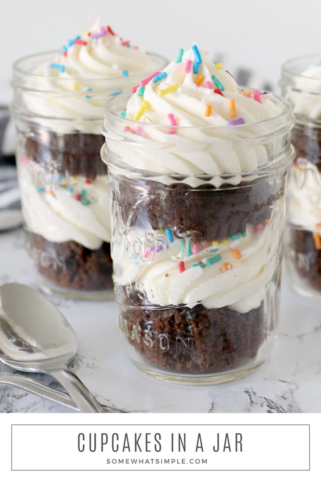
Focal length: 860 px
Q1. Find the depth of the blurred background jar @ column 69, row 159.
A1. 456mm or so.

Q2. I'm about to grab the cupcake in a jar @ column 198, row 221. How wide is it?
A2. Looks like 76mm.

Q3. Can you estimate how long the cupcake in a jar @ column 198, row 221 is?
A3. Estimated 150mm.

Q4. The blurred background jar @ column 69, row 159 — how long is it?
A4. Somewhere around 140mm.

